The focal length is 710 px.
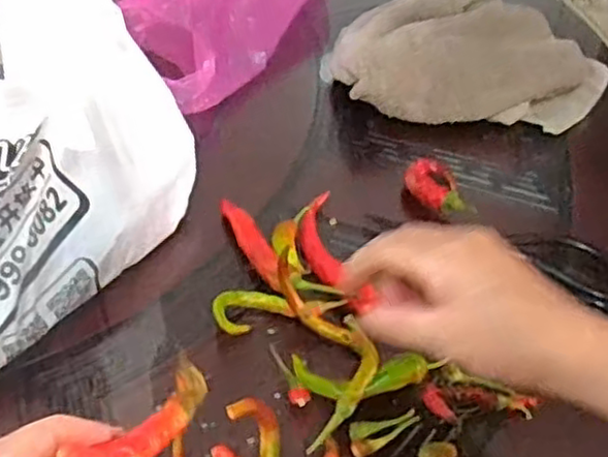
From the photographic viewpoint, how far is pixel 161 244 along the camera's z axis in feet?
1.708

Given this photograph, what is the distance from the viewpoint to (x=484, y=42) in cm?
61.9

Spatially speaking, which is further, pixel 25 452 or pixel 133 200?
pixel 133 200

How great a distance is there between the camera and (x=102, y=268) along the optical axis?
45.4cm

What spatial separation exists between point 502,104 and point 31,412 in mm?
430

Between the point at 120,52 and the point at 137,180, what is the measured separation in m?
0.085

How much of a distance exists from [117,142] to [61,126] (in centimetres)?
3.9

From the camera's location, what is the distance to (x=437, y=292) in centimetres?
34.5

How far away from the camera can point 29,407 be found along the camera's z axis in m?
0.426

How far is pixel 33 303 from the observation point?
41.7cm

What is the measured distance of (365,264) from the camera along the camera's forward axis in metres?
0.374

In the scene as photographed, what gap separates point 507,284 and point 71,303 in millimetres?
259

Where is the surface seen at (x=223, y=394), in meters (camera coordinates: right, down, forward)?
(-0.050, 0.101, 0.446)

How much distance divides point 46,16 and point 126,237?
14.5 centimetres

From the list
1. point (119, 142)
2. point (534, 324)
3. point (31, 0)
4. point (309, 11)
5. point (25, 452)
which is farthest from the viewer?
point (309, 11)

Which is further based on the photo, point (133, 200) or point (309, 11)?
point (309, 11)

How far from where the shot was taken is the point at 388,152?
0.602 m

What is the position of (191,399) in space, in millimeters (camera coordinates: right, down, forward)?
(-49, 73, 313)

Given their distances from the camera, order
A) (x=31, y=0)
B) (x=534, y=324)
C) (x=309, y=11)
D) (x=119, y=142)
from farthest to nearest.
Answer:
1. (x=309, y=11)
2. (x=119, y=142)
3. (x=31, y=0)
4. (x=534, y=324)

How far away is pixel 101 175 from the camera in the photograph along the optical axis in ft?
1.496

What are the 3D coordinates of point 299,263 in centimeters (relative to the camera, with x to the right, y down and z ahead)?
(-0.3, 2.2, 48.3)

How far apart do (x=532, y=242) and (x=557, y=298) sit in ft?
0.513

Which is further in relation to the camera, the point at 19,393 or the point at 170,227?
the point at 170,227
